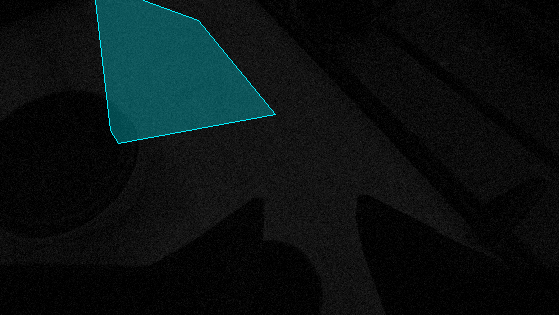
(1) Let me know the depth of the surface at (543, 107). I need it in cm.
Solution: 138.8 cm
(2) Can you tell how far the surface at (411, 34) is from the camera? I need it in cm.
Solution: 164.2 cm
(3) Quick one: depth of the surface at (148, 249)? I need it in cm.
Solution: 32.4 cm
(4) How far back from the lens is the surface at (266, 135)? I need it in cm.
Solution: 38.4 cm
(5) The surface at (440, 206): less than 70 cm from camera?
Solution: yes
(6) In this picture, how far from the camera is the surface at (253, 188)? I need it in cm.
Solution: 35.1 cm
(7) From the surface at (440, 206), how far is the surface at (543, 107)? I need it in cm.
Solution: 155.9 cm
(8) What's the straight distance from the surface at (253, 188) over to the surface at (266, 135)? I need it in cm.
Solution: 7.7 cm
